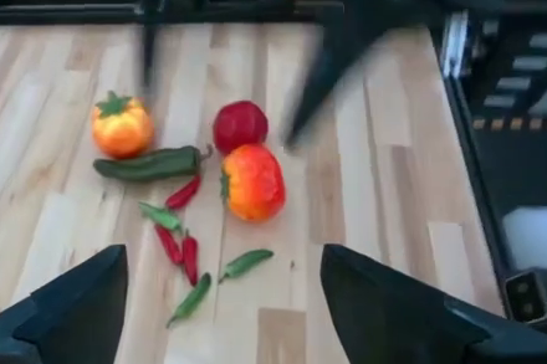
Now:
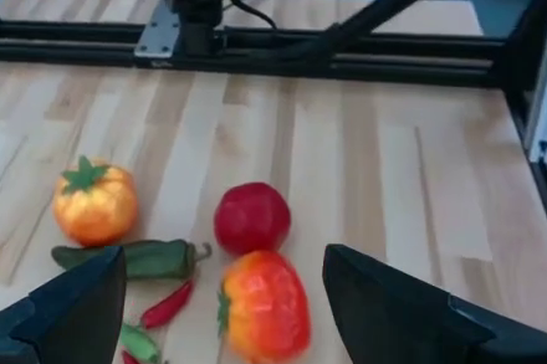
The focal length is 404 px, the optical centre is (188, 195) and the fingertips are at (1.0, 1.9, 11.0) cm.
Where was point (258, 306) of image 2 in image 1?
[248, 175]
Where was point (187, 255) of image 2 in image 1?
[195, 156]
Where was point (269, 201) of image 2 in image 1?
[252, 113]
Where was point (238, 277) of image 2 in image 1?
[233, 161]
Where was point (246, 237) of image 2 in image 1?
[237, 137]
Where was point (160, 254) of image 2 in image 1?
[175, 156]
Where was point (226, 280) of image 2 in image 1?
[225, 163]
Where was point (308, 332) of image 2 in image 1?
[284, 191]
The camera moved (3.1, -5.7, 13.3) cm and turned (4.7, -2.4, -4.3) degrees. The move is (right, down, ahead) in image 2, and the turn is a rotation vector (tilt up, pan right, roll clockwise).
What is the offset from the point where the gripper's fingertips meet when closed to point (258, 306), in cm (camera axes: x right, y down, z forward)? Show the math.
Same point in image 1: (248, 175)
Lens distortion: small
With the camera's turn undone = (248, 175) rotated by (-4.7, 2.4, 4.3) degrees = (265, 213)
Parallax in y = 213 - 306 = -93 px
Pixels from centre = 213 - 195 = 18 px
Depth = (focal length * move down - pixels from centre * move ahead) / parallax = (404 * (-5.7) - 18 * 13.3) / (-93) = (-2302.8 - 239.4) / (-93) = -2542.2 / (-93) = 27.3 cm
Right of the camera = (x - centre x) * depth / focal length = (258 - 188) * 27.3 / 404 = 4.7 cm
Down from the camera = (y - centre y) * depth / focal length = (306 - 195) * 27.3 / 404 = 7.5 cm
From the fingertips = (right, down, depth) - fingertips = (4.7, 7.5, 27.3) - (1.0, 1.9, 11.0) = (3.7, 5.6, 16.3) cm
Between the fingers? no
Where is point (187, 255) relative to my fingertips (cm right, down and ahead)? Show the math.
Same point in image 1: (195, 156)
Lens distortion: small
With the camera's turn undone = (195, 156) rotated by (-4.7, 2.4, 4.3) degrees = (214, 190)
Parallax in y = 190 - 255 = -65 px
Pixels from centre = 190 - 195 = -5 px
Depth = (focal length * move down - pixels from centre * move ahead) / parallax = (404 * (-5.7) - (-5) * 13.3) / (-65) = (-2302.8 - (-66.5)) / (-65) = -2236.3 / (-65) = 34.4 cm
Right of the camera = (x - centre x) * depth / focal length = (187 - 188) * 34.4 / 404 = -0.1 cm
Down from the camera = (y - centre y) * depth / focal length = (255 - 195) * 34.4 / 404 = 5.1 cm
From the fingertips = (right, down, depth) - fingertips = (-0.1, 5.1, 34.4) - (1.0, 1.9, 11.0) = (-1.1, 3.2, 23.4) cm
Between the fingers? no
